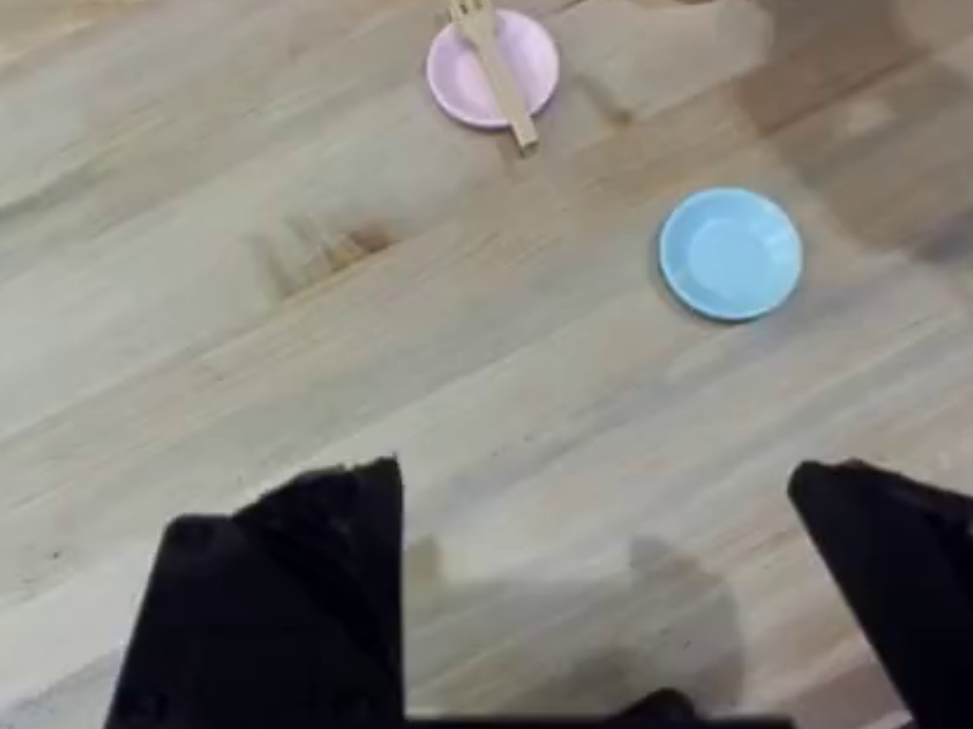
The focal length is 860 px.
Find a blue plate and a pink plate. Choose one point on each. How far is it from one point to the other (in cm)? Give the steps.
Blue plate: pixel (727, 243), depth ≈ 49.2 cm
Pink plate: pixel (454, 71), depth ≈ 52.4 cm
Offset across the image ≈ 19.1 cm
Depth offset = 52.4 - 49.2 = 3.2 cm
Straight-line distance = √(offset across the image² + depth offset²) = √(19.1² + 3.2²) = 19.4 cm
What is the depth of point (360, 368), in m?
0.491
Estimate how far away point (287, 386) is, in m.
0.491
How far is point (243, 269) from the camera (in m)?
0.507
